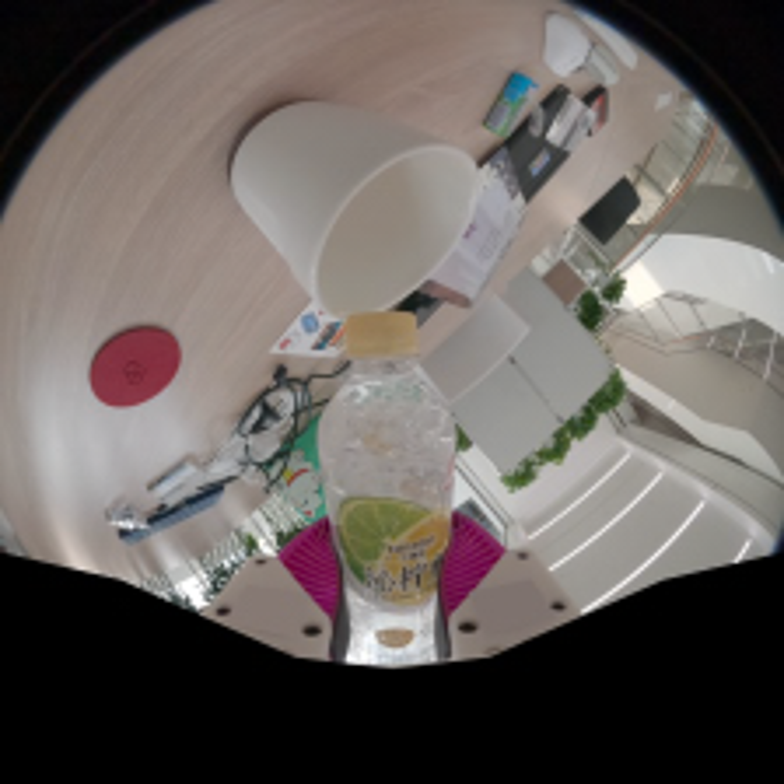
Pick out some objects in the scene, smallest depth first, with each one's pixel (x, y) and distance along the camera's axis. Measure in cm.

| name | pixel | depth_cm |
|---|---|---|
| white cup | [362, 204] | 14.5 |
| white paper card | [316, 334] | 36.5 |
| white paper card | [498, 218] | 37.3 |
| black cable | [299, 386] | 44.3 |
| black monitor | [607, 215] | 97.2 |
| green plant | [614, 288] | 239.7 |
| green plant | [610, 393] | 247.6 |
| green plant | [589, 309] | 259.1 |

